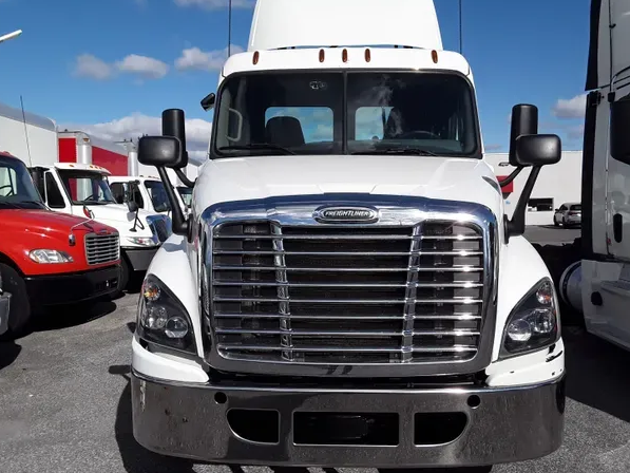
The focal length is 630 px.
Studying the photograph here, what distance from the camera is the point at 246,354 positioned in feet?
10.1

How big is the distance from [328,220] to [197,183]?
1.23m

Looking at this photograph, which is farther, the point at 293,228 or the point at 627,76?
the point at 627,76

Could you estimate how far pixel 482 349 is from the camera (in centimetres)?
302

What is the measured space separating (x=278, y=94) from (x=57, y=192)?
669cm

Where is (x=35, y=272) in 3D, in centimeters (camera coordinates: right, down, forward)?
(-315, 41, 717)

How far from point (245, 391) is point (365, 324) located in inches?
25.9

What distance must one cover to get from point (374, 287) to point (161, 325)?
1.09 meters

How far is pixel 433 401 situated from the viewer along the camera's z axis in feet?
9.54

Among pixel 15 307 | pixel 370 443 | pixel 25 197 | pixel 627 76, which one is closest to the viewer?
pixel 370 443

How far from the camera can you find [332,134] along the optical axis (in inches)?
173

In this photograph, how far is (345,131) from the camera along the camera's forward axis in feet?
14.5

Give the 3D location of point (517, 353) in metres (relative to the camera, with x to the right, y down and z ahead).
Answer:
(0.98, 0.57, 3.07)

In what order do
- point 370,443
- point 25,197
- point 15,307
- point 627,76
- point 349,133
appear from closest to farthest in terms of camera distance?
point 370,443 → point 349,133 → point 627,76 → point 15,307 → point 25,197

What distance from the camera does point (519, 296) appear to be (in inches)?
123

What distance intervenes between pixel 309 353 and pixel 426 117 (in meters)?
2.11

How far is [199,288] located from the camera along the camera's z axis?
3153 mm

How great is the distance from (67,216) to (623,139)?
644 cm

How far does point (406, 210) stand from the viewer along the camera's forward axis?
298 centimetres

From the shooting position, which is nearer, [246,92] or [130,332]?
[246,92]

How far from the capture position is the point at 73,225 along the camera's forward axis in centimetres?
776

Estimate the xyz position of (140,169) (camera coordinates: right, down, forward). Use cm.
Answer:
(-602, -232, 2202)
